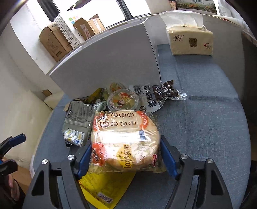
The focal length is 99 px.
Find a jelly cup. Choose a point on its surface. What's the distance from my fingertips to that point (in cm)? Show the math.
Where the fingertips would meet: pixel (127, 138), depth ≈ 12.9 cm
Jelly cup: pixel (123, 100), depth ≈ 15.0 cm
Ahead = object depth − fingertip depth = 15.0 − 12.9 = 2.1 cm
Right of the fingertips ≈ -0.6 cm
Down from the fingertips ≈ -5.3 cm
Distance = √(ahead² + right² + down²) = √(2.1² + (-0.6)² + (-5.3)²) = 5.7 cm
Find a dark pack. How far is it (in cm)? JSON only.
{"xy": [160, 95], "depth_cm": 14.6}
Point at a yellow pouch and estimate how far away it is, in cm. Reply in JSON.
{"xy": [106, 188], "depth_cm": 9.7}
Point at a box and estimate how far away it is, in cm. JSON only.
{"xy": [109, 64], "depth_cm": 16.4}
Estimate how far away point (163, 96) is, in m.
0.144
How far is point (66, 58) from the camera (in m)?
0.268
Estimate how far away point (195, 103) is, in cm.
12.8
